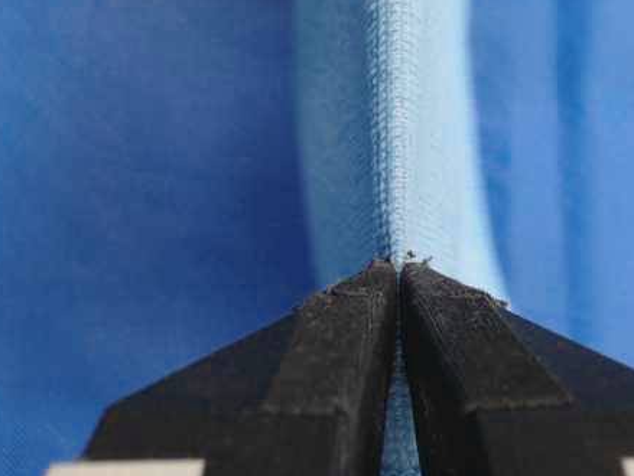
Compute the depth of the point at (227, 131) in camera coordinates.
Roughly 32.8 centimeters.

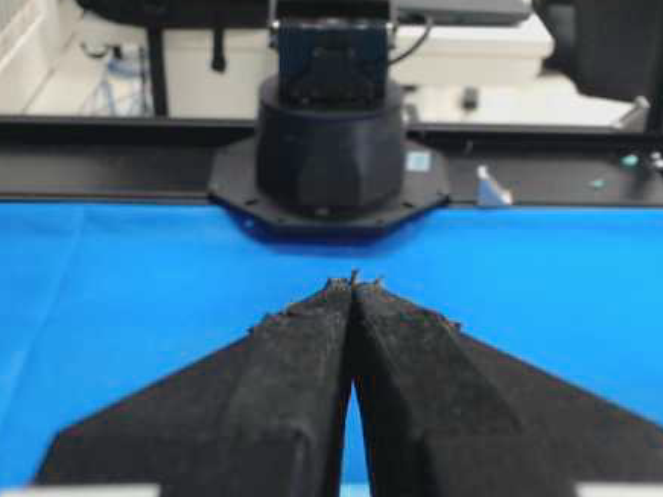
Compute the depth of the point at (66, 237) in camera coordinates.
Roughly 78.1 centimeters.

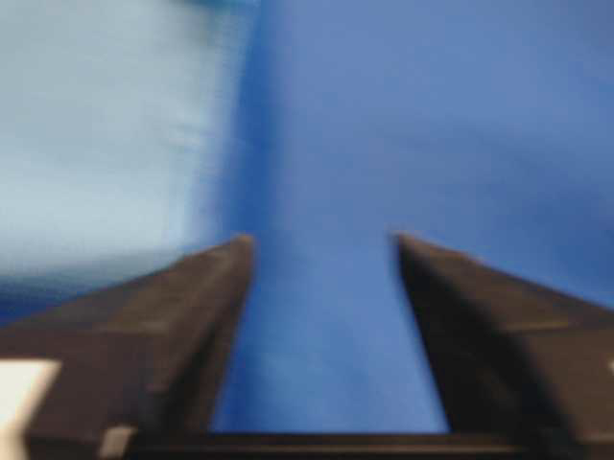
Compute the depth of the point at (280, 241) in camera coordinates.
Roughly 21.5 centimeters.

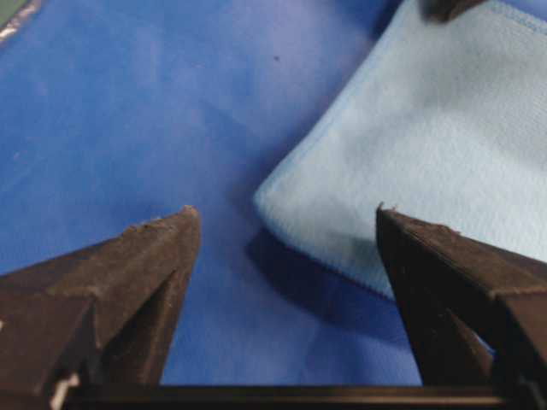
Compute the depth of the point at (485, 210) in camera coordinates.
Roughly 18.7 centimeters.

